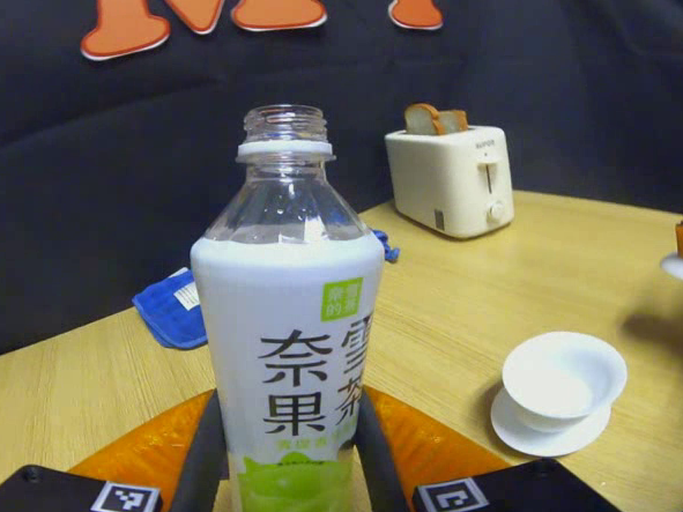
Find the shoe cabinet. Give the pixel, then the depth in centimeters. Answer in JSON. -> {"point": null, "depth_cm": null}
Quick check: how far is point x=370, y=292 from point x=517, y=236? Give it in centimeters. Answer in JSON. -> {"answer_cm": 41.0}
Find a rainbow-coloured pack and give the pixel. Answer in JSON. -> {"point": null}
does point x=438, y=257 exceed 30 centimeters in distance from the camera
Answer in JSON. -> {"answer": true}
